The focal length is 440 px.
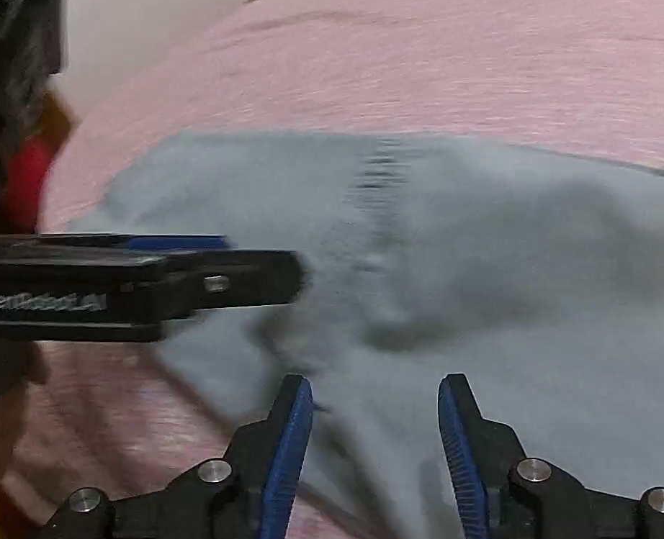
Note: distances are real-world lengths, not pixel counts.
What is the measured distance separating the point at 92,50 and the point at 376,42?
4.146ft

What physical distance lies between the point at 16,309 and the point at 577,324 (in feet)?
0.698

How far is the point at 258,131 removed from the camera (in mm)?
341

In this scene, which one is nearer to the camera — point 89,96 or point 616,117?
point 616,117

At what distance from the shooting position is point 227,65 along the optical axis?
0.463m

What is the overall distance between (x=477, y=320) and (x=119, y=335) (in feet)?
0.452

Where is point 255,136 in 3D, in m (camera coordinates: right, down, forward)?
(-0.057, -0.097, 0.312)

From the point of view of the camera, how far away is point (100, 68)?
1.238 metres

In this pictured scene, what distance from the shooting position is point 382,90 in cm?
33.1

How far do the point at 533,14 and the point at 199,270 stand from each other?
0.421 metres

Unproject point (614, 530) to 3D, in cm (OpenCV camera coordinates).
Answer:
(4.8, 4.7, 5.6)

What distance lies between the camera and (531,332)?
0.554ft

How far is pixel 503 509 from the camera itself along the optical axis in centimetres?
6.7

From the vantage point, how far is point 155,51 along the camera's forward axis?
134.5 cm

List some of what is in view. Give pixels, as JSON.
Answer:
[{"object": "pants", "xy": [521, 293]}]

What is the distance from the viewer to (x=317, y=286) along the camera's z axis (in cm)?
20.9

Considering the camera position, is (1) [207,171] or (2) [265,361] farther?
(1) [207,171]

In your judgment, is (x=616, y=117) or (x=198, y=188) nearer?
(x=616, y=117)
